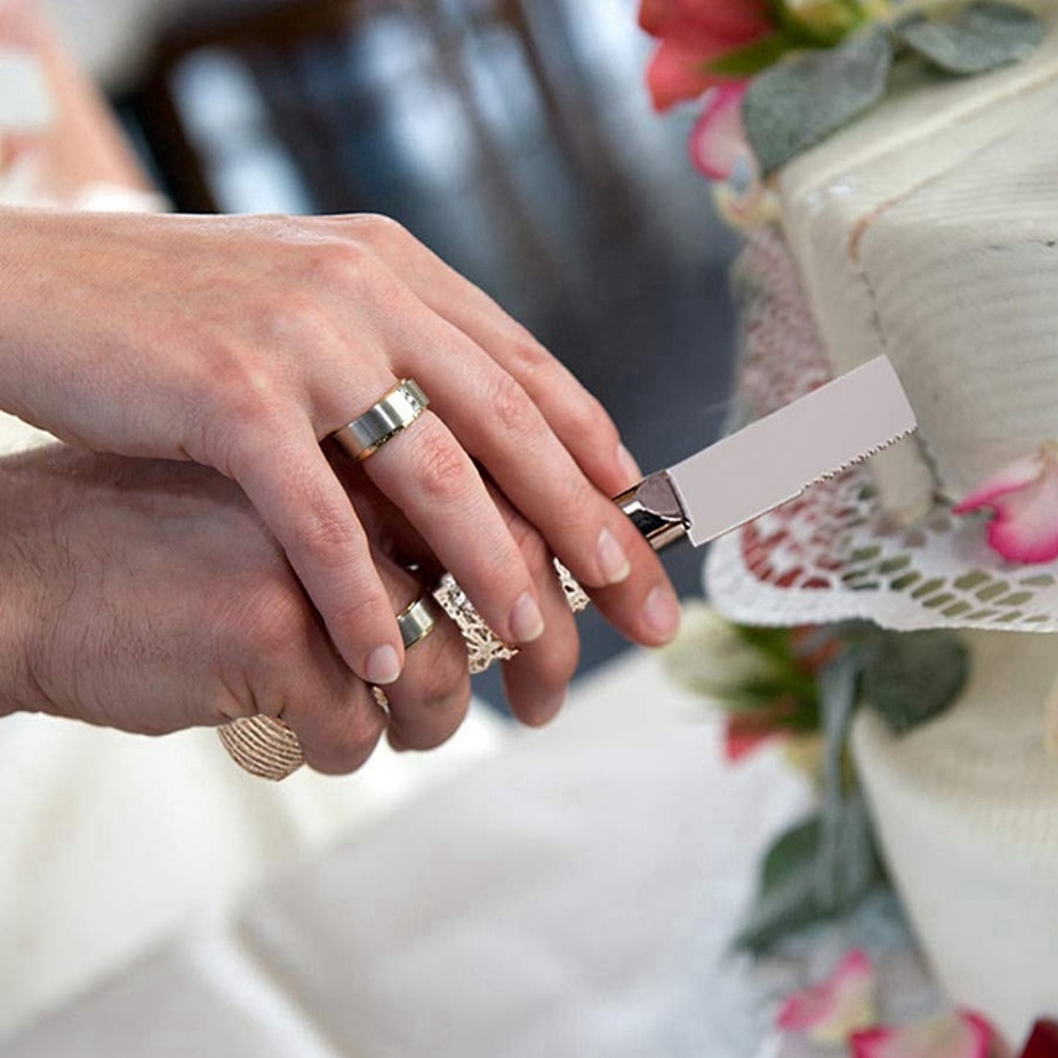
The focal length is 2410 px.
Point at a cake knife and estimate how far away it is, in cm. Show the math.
Pixel: (682, 508)
Opposite edges: (237, 760), (899, 385)
Size in pixels = √((899 − 237)² + (760 − 385)²) = 761 px
True size ≈ 15.3 cm
Distance = focal length × true size / size in pixels = 2410 × 15.3 / 761 = 48.5 cm
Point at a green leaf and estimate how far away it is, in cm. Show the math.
Pixel: (807, 883)
Opposite edges: (738, 947), (867, 827)
Size in pixels = √((867 − 738)² + (947 − 827)²) = 176 px
True size ≈ 4.9 cm
Distance = focal length × true size / size in pixels = 2410 × 4.9 / 176 = 67.1 cm
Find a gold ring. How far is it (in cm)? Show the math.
Pixel: (382, 420)
Opposite edges: (344, 451), (420, 389)
Size in pixels = √((420 − 344)² + (451 − 389)²) = 98 px
True size ≈ 2.0 cm
Distance = focal length × true size / size in pixels = 2410 × 2.0 / 98 = 49.2 cm
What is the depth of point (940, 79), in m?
0.58
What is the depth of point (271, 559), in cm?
50.2
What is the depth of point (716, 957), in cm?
69.6
